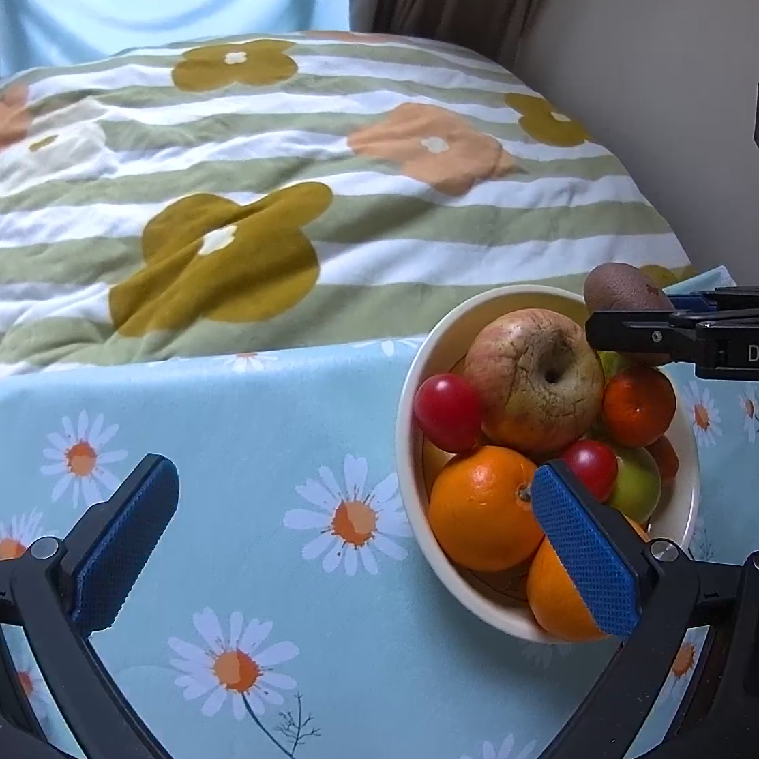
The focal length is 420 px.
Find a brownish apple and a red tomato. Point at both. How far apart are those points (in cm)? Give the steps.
Brownish apple: pixel (535, 376), depth ≈ 16.9 cm
Red tomato: pixel (444, 404), depth ≈ 17.3 cm
Gap across the image ≈ 4.2 cm
Depth gap = 17.3 - 16.9 = 0.4 cm
Distance = sqrt(gap across the image^2 + depth gap^2) = sqrt(4.2^2 + 0.4^2) = 4.2 cm
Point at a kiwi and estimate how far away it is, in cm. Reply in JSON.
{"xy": [615, 286], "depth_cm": 17.5}
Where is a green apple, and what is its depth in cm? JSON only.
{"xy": [637, 489], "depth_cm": 15.8}
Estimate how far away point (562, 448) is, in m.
0.171
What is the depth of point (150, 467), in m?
0.098
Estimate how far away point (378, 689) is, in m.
0.146
